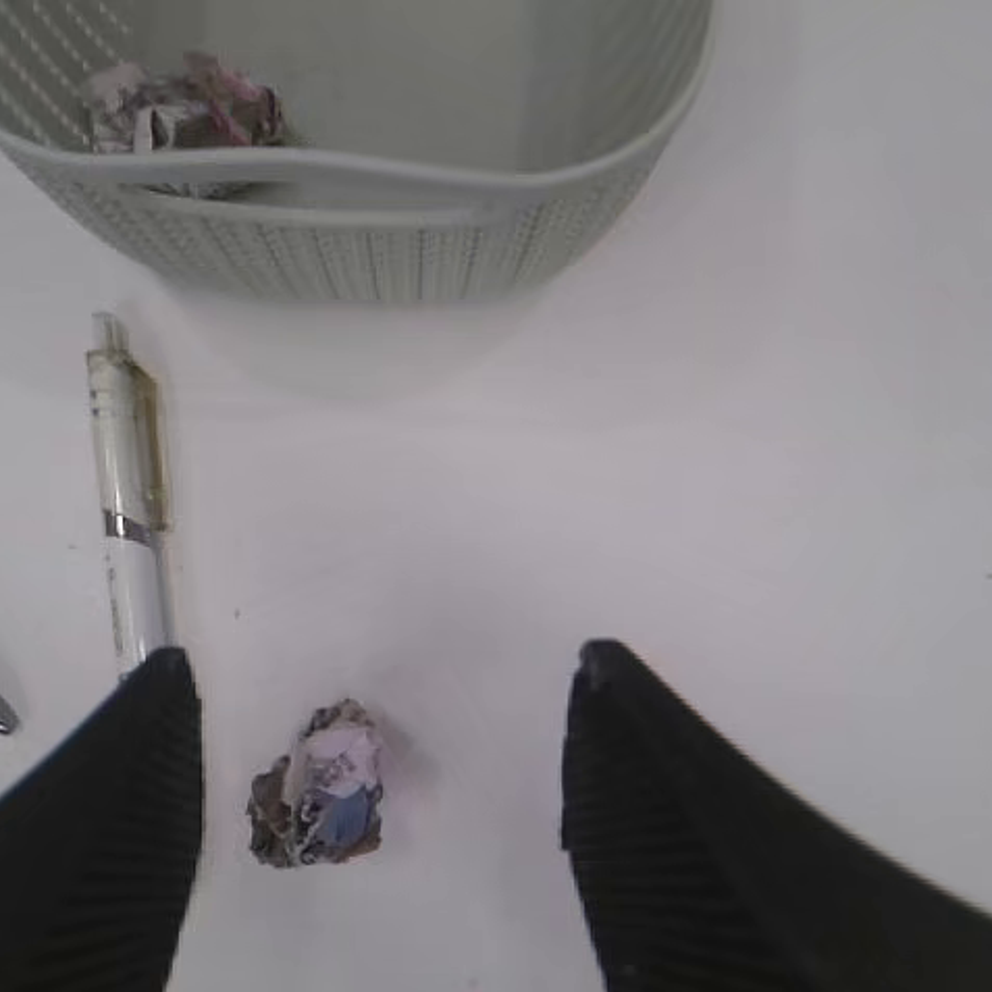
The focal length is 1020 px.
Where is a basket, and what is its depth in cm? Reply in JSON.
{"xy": [477, 134], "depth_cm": 28.3}
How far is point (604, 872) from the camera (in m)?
0.104
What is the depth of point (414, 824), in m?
0.240
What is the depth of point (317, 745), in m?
0.213
